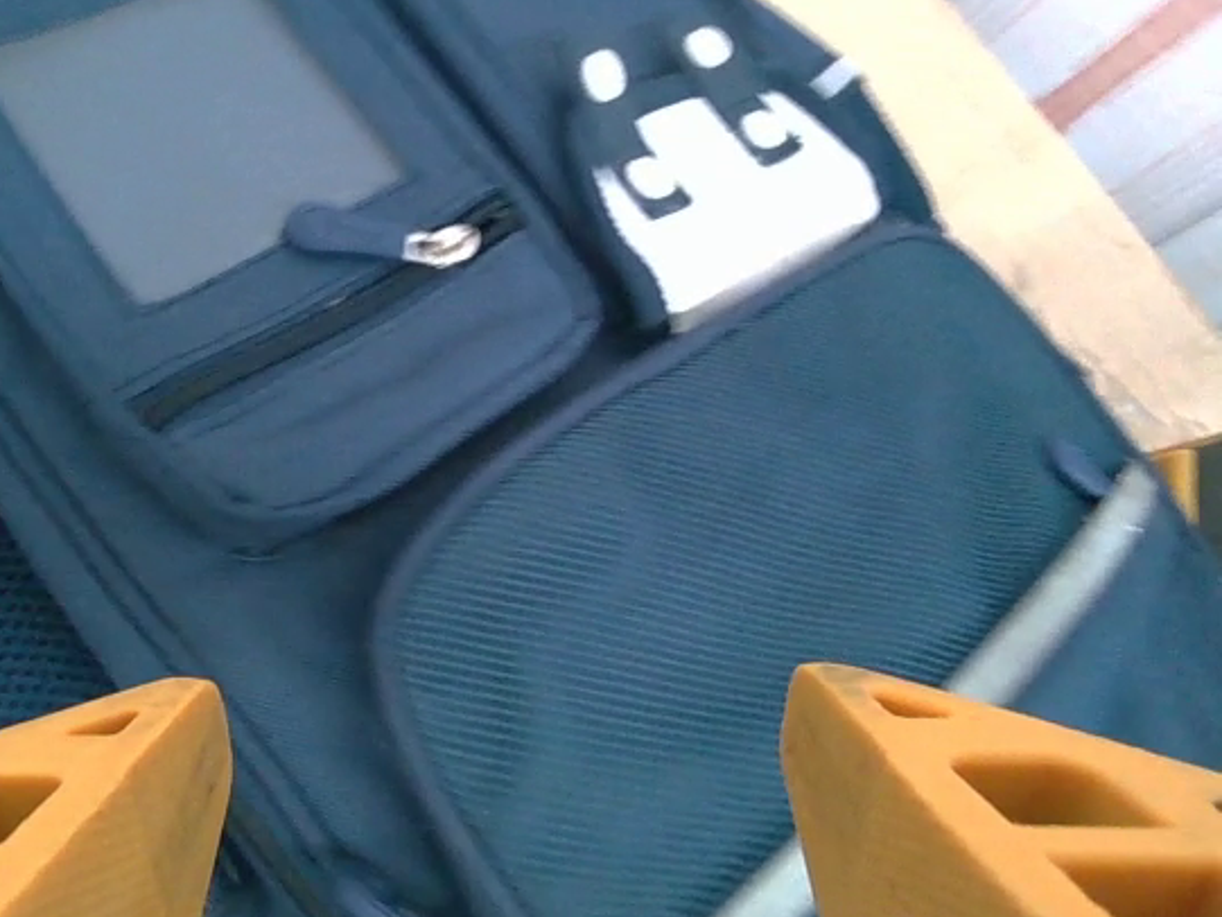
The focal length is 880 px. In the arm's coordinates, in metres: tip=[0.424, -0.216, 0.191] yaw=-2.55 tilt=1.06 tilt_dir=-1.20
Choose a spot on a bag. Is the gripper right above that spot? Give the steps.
Bag: pixel (461, 348)
Spot straight below the gripper: (312, 810)
Gap right in the image ≈ 0.019 m
Gap up in the image ≈ 0.099 m
Image right, in the arm's axes = (cos(yaw), sin(yaw)) = (cos(-2.55), sin(-2.55)) = (-0.830, -0.558)
Image up, in the arm's axes = (-sin(yaw), cos(yaw)) = (0.558, -0.830)
Move = gap right · image right + gap up · image up = 0.019 · (-0.830, -0.558) + 0.099 · (0.558, -0.830) = (0.039, -0.093) m
New position = tip + move = (0.424, -0.216) + (0.039, -0.093) = (0.463, -0.309) m
Distance to move = √(0.039² + (-0.093)²) = 0.101 m
Lined up (within 0.02 m)? 0.101 ≥ 0.02, so no
